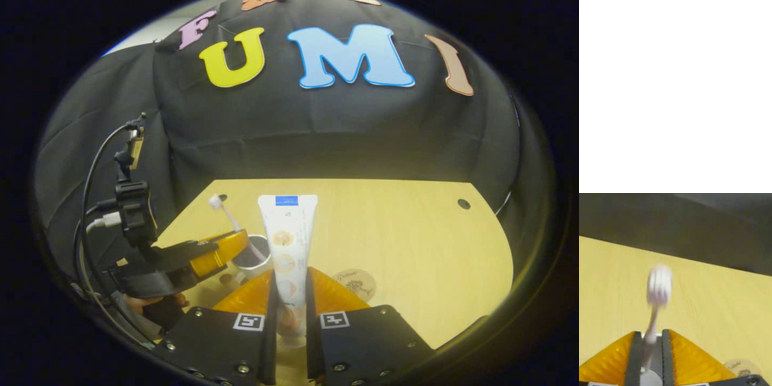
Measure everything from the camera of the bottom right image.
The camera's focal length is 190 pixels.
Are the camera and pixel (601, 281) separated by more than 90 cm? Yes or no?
No.
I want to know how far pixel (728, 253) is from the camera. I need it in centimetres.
66.9 cm.
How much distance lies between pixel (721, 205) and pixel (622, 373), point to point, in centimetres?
59.4 cm.
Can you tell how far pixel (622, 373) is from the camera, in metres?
0.091 m.
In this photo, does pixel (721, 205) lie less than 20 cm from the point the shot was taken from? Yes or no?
No.
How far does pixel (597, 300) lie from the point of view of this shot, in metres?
0.329 m.
